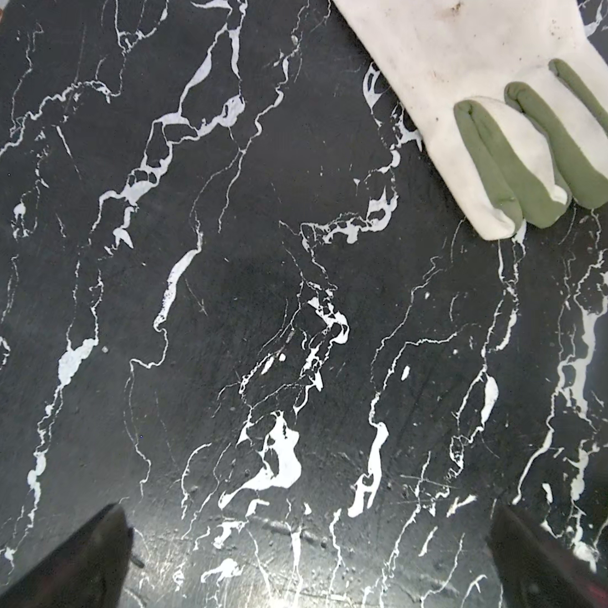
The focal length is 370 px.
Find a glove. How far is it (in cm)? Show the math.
Location: (528, 121)
Opposite edges: (417, 127), (582, 25)
Apparent size = √((582 − 417)² + (127 − 25)²) = 194 px
Real size ≈ 12.9 cm
Distance = focal length × real size / apparent size = 370 × 12.9 / 194 = 24.6 cm
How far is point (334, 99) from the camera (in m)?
0.23
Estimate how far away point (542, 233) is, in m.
0.24
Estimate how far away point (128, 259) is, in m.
0.21
